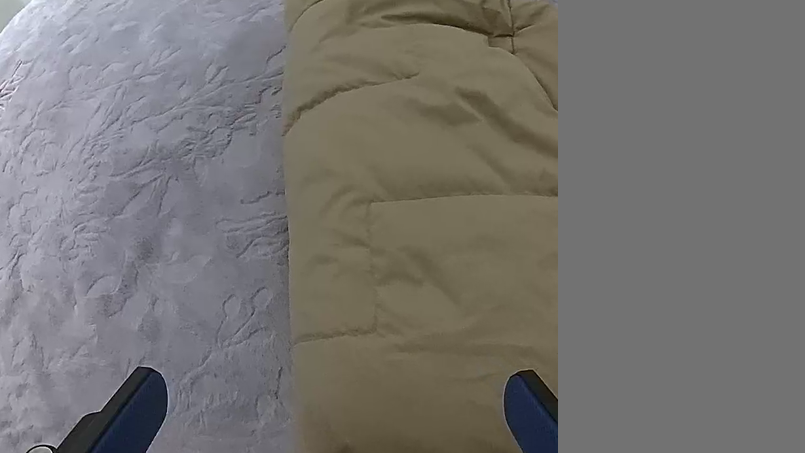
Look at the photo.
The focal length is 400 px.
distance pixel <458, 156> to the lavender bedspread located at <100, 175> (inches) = 10.7
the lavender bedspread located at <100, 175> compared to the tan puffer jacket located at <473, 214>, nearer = tan puffer jacket
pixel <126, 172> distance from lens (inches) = 12.2
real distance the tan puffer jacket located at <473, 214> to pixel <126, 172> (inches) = 10.2
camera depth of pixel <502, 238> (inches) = 5.8
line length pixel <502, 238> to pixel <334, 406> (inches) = 3.7
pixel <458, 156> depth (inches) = 6.5
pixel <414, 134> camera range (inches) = 6.9
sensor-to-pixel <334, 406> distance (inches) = 5.6
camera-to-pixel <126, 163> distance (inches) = 12.4
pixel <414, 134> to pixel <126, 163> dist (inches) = 9.2
